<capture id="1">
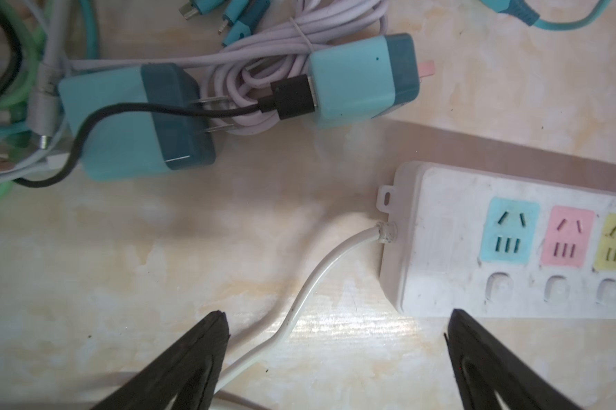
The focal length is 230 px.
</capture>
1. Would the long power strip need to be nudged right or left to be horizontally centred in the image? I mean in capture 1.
left
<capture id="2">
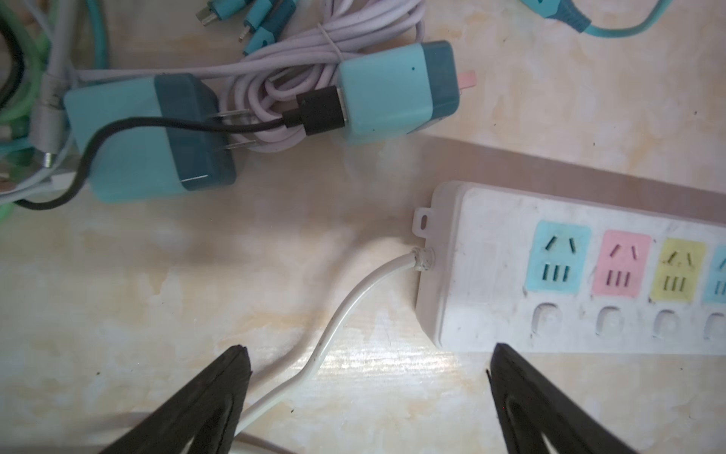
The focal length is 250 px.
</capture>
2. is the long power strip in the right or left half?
right
